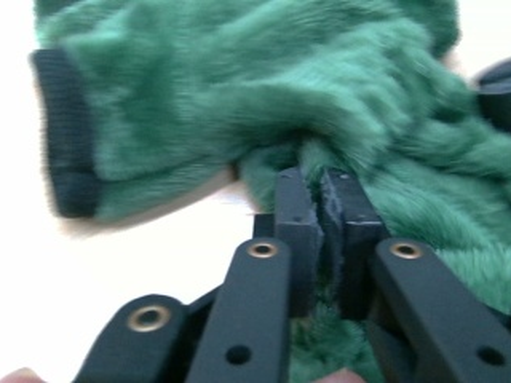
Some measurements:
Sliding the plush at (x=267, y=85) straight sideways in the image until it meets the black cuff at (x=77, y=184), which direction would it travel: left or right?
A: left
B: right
A
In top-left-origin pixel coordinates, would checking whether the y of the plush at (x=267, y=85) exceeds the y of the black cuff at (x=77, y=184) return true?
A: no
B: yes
A
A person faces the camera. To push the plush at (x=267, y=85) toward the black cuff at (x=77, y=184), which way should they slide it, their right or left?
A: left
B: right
B
